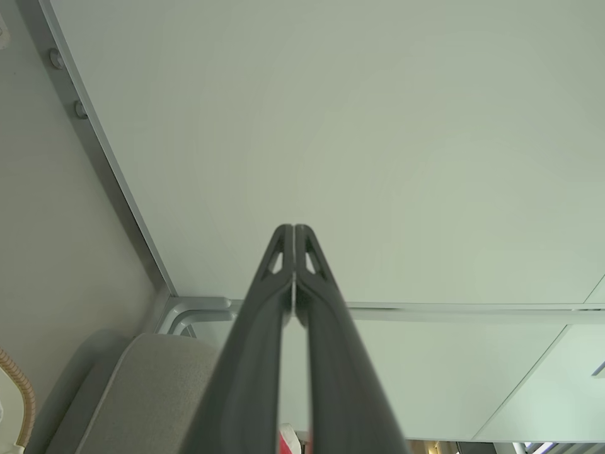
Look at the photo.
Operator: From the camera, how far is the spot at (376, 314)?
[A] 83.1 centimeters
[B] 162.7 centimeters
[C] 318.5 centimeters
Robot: [A]
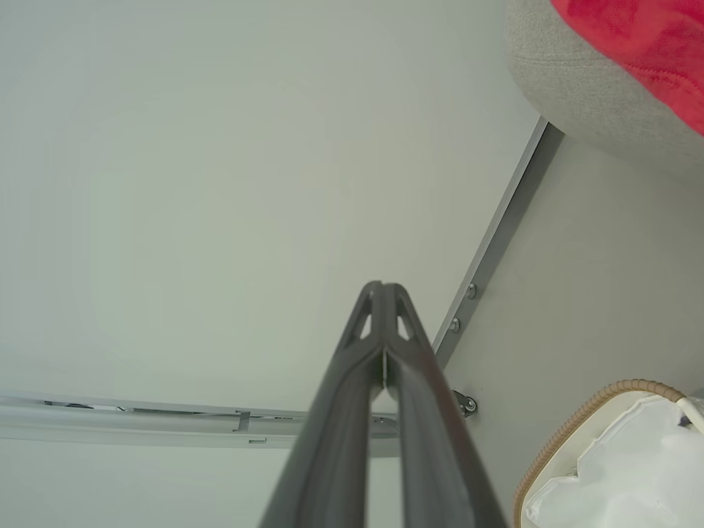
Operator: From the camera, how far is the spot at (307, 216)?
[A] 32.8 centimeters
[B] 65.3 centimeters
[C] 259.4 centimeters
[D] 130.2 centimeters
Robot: [B]
